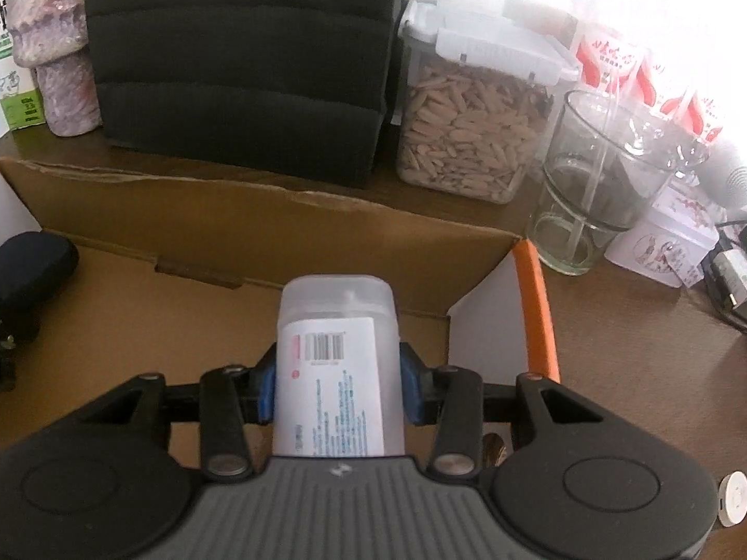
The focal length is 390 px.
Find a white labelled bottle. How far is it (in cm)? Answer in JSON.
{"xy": [340, 383], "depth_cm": 10.3}
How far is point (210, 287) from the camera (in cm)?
21.2
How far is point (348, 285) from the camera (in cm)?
12.7
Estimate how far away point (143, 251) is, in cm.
21.5
